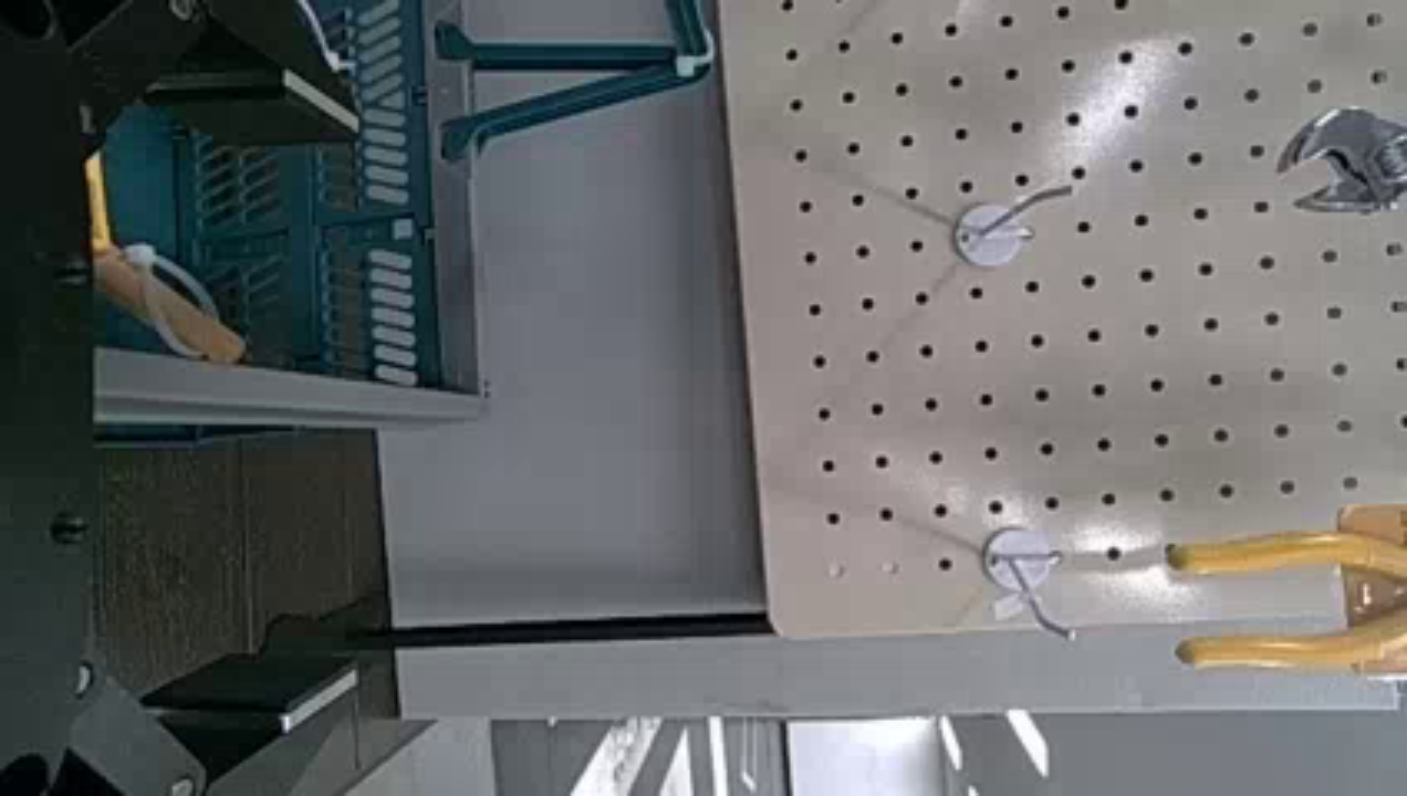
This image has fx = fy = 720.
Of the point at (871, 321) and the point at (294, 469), the point at (871, 321) is lower.
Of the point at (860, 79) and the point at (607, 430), the point at (607, 430) is lower.
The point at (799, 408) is 3 cm above the table.
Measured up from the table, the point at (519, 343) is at 0 cm.
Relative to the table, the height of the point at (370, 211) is 15 cm.
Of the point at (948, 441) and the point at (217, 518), the point at (217, 518) is higher.
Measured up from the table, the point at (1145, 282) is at 3 cm.
